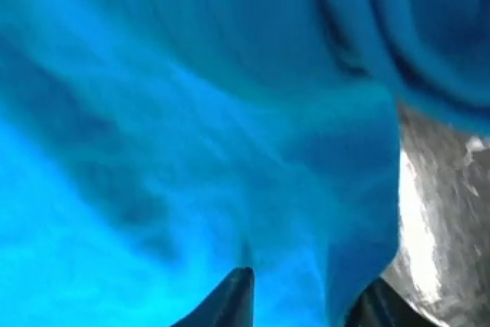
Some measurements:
Q: To center the gripper on the blue cloth at (127, 72), go left or right?
A: left
Q: tcp to the blue cloth at (127, 72) along the approach axis, how far
Roughly is fine. Say it as you would aloud.
A: two centimetres
